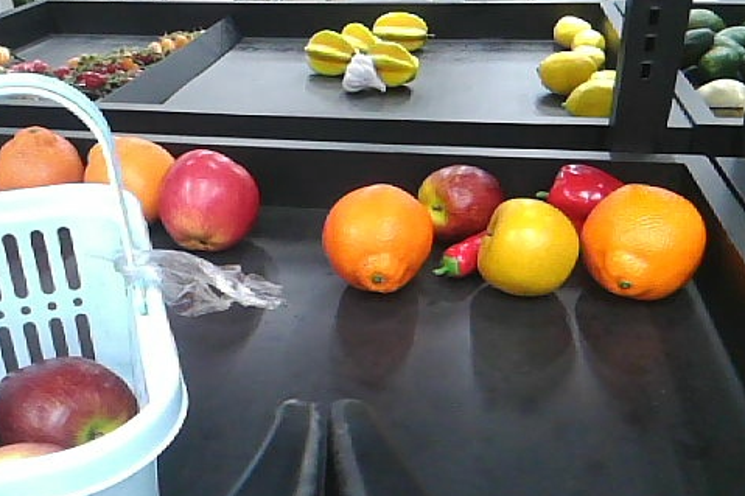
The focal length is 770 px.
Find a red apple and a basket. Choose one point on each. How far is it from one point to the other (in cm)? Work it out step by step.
Red apple: at (459, 193), depth ~ 72.2 cm
Basket: at (13, 283), depth ~ 51.9 cm
Gap in the image plane ~ 34.4 cm
Depth gap = 72.2 - 51.9 = 20.3 cm
Total distance = sqrt(gap in the image plane**2 + depth gap**2) = sqrt(34.4**2 + 20.3**2) = 39.9 cm
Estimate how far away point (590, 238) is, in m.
0.65
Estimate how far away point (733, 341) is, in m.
0.57
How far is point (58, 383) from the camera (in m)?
0.45
